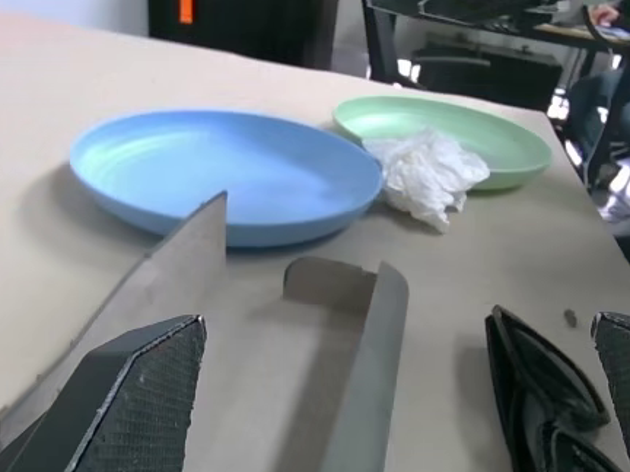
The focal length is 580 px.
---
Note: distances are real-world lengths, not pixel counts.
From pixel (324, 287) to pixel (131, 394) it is 17.6 centimetres.
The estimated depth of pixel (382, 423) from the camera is 16.4 centimetres.
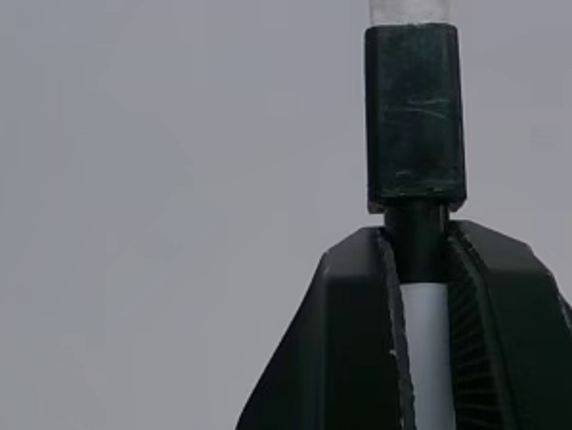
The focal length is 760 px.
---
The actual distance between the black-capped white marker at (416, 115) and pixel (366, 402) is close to 4.6 centimetres.
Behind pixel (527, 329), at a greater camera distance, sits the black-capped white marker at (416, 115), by 3.0 centimetres.
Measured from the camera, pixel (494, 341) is 6.7 centimetres away.
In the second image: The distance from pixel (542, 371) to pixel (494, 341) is 0.5 centimetres.
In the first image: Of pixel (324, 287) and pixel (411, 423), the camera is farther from pixel (324, 287).
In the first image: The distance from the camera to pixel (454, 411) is 19.9 centimetres.
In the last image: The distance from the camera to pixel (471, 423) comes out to 7.1 centimetres.
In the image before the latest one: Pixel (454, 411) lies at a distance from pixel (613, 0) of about 27.3 centimetres.
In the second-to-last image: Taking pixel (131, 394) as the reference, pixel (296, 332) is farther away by 16.2 centimetres.
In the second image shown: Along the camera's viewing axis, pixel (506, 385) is 6.3 centimetres out.
